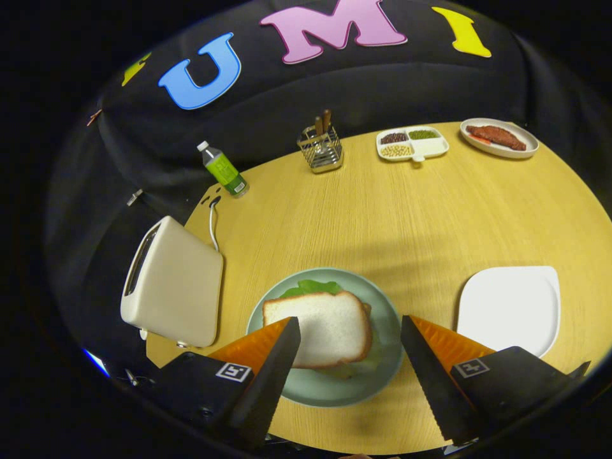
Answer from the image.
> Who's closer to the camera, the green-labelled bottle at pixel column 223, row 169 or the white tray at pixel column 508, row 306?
white tray
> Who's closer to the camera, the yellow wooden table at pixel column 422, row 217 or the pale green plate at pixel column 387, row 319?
pale green plate
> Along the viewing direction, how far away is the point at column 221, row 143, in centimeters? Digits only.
66.3
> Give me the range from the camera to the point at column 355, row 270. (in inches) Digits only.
10.8
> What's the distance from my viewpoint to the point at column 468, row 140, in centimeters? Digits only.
31.4
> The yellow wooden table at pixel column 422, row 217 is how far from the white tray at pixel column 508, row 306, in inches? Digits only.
7.5
